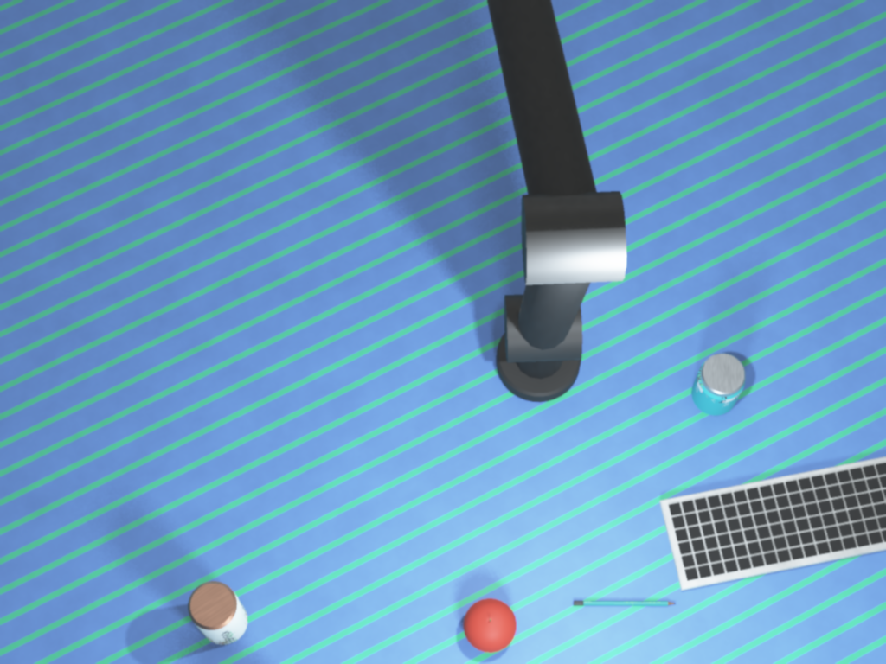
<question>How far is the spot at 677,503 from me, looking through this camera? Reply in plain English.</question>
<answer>It's 7.7 feet away.</answer>
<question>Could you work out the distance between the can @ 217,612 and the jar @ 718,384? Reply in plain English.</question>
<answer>Roughly 2.5 feet in a straight line.</answer>
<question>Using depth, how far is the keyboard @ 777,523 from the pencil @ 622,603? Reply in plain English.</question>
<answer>0.8 feet or so.</answer>
